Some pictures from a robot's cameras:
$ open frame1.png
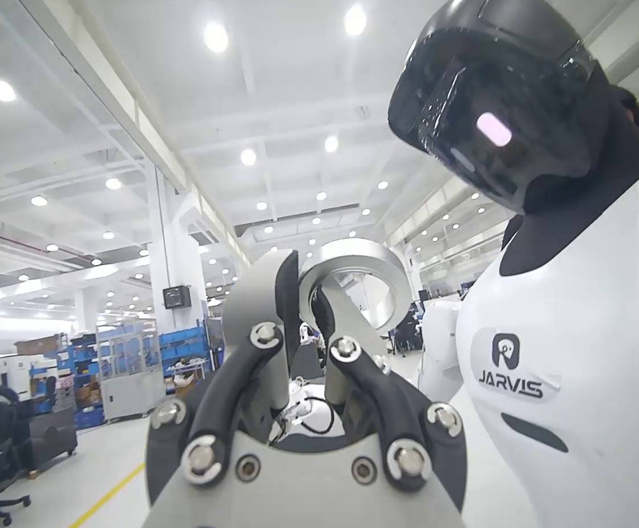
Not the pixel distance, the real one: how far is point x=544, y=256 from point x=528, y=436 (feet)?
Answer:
~0.6ft
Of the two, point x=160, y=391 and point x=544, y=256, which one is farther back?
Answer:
Point x=160, y=391
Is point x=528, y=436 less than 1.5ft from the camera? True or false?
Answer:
True
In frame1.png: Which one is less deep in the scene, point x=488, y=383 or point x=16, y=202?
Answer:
Point x=488, y=383
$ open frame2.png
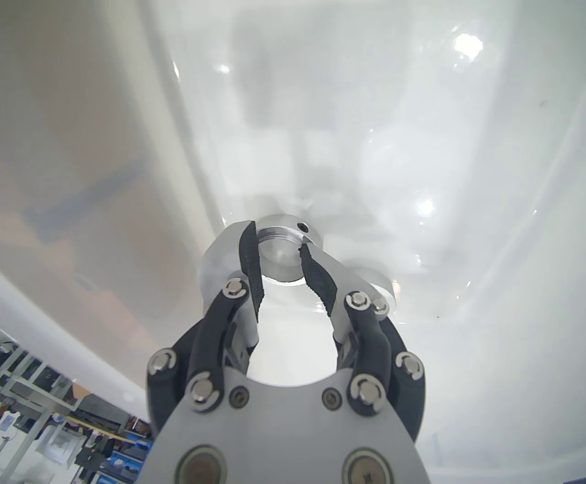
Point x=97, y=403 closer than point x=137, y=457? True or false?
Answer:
True
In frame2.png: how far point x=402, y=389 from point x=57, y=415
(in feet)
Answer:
~15.1ft
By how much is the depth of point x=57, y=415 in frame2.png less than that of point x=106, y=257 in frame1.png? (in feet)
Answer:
16.8ft
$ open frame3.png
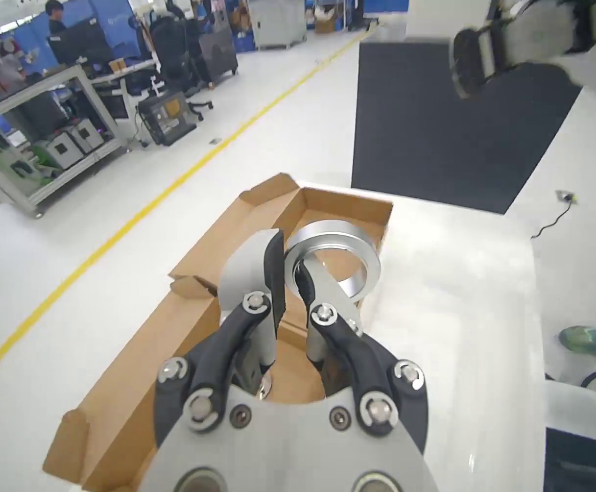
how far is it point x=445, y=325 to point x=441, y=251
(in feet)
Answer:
~0.5ft
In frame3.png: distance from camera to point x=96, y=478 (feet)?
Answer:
~0.8ft
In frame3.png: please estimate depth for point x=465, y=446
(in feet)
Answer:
~0.9ft
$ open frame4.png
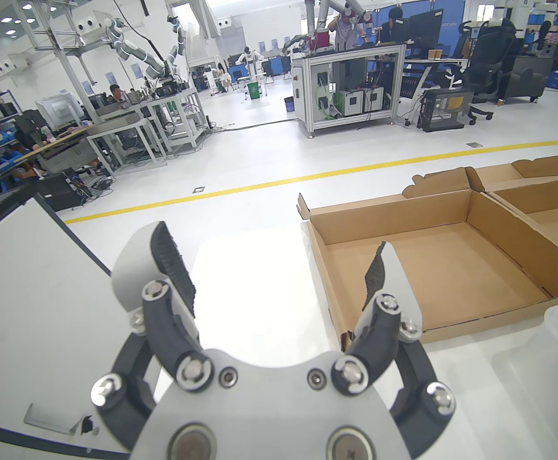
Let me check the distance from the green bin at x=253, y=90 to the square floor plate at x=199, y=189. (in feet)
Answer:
~18.0ft
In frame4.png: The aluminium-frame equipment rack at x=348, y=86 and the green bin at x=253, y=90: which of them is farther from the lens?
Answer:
The green bin
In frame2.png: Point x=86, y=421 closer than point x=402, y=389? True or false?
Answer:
False
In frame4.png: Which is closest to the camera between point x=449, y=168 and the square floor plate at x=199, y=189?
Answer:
Point x=449, y=168
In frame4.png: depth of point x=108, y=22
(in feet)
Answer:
~7.6ft
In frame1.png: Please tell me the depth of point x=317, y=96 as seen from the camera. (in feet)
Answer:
~17.4ft
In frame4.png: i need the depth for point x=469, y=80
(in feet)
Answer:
~7.7ft
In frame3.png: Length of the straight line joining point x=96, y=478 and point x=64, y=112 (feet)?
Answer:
~12.0ft
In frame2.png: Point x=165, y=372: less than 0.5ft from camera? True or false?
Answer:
True
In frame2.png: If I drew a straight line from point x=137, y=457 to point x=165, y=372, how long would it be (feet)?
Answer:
~18.1ft
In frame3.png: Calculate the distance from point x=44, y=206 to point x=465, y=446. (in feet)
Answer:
~11.0ft
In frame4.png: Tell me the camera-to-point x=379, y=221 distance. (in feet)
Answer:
~1.3ft
